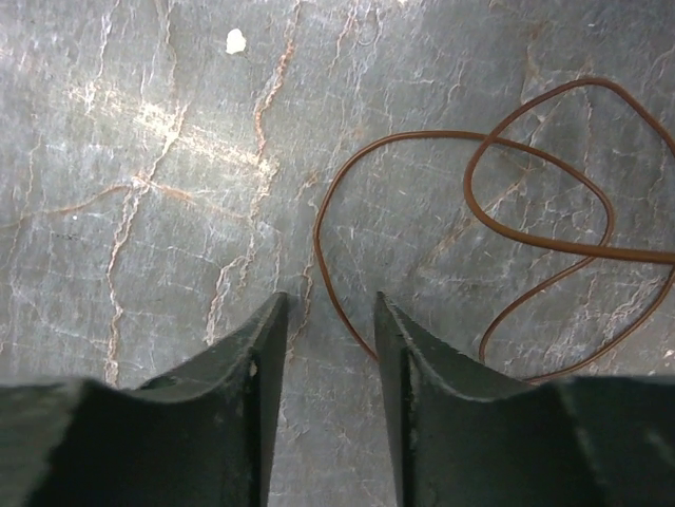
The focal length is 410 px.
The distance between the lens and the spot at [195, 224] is 14.5 centimetres.
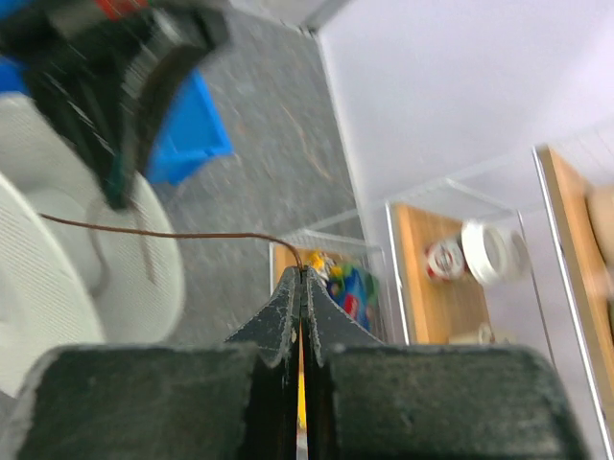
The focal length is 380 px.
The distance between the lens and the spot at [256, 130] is 67.1 centimetres.
